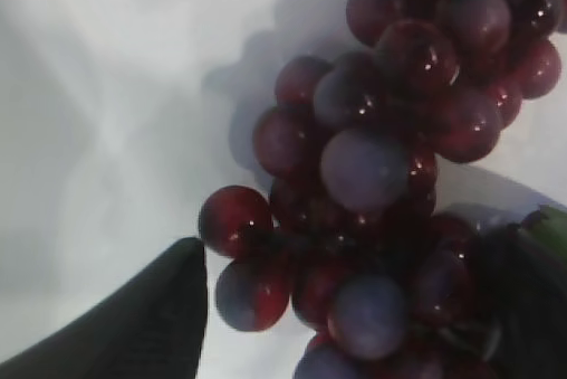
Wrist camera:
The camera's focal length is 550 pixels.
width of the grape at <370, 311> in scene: 0.6 in
